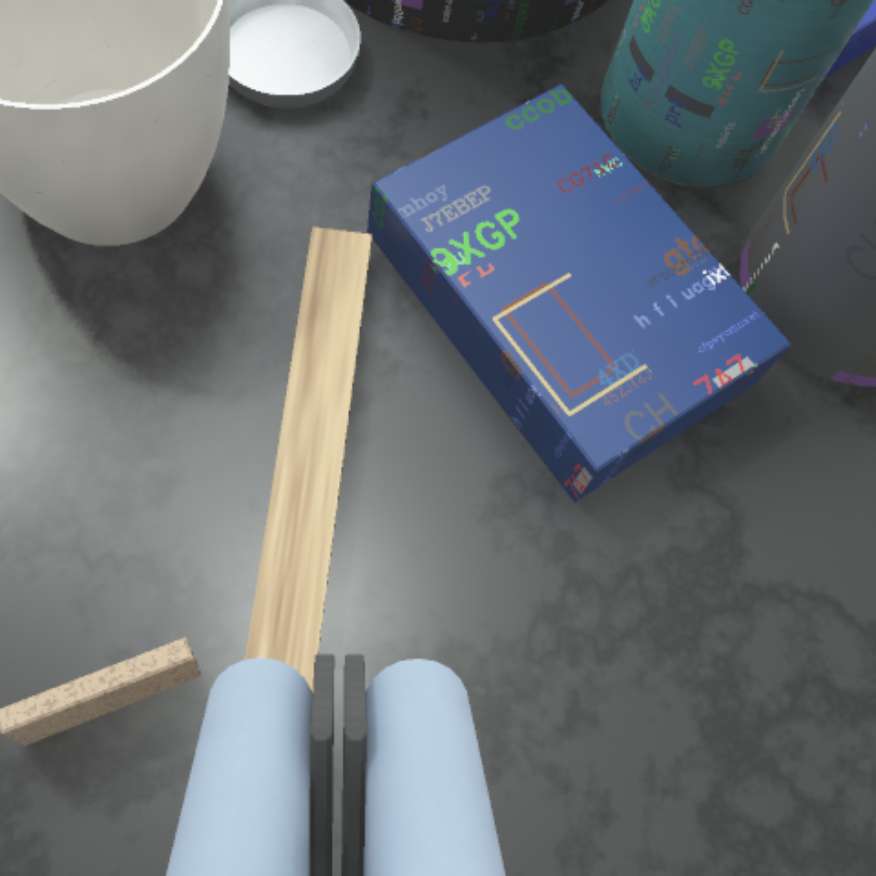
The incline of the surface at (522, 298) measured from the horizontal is 0°.
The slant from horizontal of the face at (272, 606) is 0°.
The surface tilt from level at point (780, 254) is 90°.
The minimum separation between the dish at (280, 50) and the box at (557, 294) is 2.0 in.
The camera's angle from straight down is 23°.
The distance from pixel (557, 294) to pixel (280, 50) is 5.7 in.
